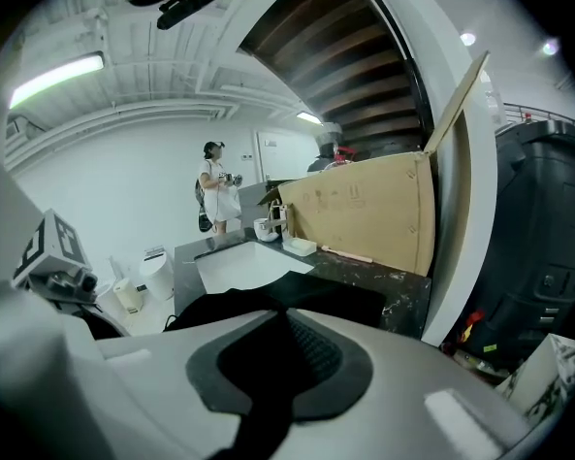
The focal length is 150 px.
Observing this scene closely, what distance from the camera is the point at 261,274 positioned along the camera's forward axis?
445 millimetres

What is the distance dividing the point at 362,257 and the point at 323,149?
5.289 feet

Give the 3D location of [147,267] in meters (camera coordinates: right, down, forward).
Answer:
(-1.769, 0.459, 1.397)

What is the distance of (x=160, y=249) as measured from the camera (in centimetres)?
180.3

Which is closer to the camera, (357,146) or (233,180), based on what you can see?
(233,180)

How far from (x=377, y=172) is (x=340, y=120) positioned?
2072 millimetres

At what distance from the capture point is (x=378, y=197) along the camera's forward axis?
31.8cm

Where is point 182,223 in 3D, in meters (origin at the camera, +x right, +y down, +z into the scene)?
(-1.650, -0.112, 2.024)

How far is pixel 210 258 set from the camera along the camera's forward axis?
22.96 inches

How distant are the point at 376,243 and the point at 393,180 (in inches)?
6.76

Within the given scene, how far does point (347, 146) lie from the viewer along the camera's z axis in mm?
2197

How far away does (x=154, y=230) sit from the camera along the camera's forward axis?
5.782 ft

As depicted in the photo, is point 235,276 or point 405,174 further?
point 235,276

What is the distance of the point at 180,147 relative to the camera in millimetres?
1851

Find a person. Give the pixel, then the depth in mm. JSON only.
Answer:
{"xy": [216, 193], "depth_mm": 1815}

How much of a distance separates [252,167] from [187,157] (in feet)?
3.810

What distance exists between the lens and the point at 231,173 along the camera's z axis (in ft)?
7.968

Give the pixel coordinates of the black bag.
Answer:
(265, 302)

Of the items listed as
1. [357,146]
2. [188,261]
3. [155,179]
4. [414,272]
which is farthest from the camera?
[357,146]
